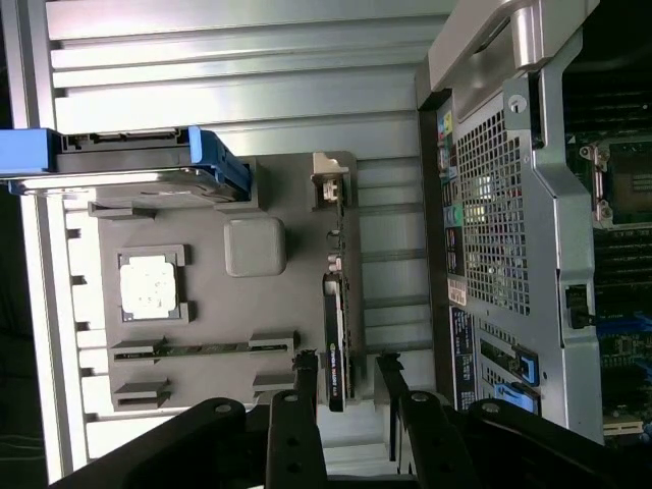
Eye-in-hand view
**Let's figure out how wide the pillar at (256, 248) is.**
Around 3.0 centimetres

**Straight-line distance, the pillar at (256, 248) to the gpu at (336, 326)?**
Around 9.2 centimetres

